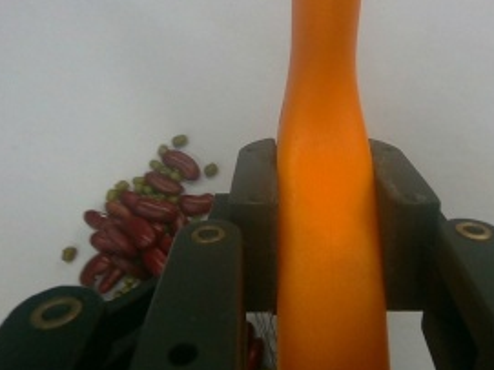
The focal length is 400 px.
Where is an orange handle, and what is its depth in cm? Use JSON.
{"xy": [332, 321], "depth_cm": 7.3}
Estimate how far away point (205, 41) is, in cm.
18.1
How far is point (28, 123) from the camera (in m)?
0.163
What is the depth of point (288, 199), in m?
0.083
